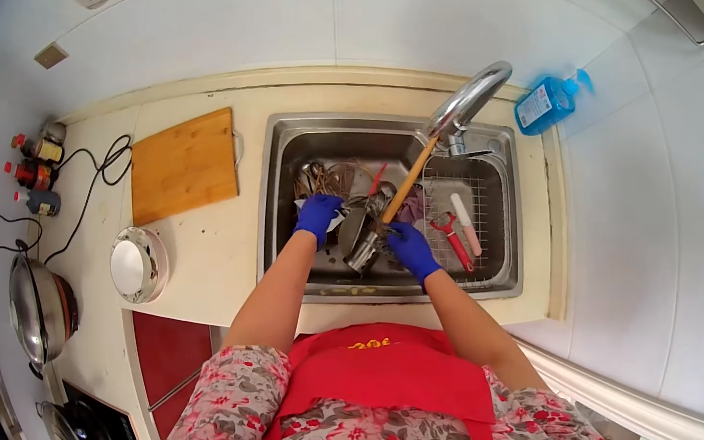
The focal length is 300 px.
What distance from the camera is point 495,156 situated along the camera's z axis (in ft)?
2.196

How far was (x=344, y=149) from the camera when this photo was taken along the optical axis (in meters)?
0.837

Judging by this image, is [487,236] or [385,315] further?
[487,236]

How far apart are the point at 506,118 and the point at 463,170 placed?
0.622 feet

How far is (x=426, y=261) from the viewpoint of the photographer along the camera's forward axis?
1.638ft

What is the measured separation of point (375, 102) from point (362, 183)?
24.3cm

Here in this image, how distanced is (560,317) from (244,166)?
2.756 ft

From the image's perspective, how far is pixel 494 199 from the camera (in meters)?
0.683

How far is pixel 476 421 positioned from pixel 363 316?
39.4cm

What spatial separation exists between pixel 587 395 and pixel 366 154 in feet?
2.846

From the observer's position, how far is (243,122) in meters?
0.659

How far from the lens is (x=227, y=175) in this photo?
63.7cm

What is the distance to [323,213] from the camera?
20.07 inches

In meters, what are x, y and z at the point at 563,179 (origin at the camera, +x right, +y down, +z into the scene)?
(0.518, -0.102, 0.588)

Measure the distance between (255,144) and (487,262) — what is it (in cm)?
64.0

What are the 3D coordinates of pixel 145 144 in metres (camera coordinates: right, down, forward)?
(-0.564, -0.201, 0.637)

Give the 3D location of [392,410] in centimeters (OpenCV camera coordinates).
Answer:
(3.2, 17.3, 22.6)

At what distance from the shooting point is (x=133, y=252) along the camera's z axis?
20.84 inches

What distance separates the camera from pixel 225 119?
0.646 m
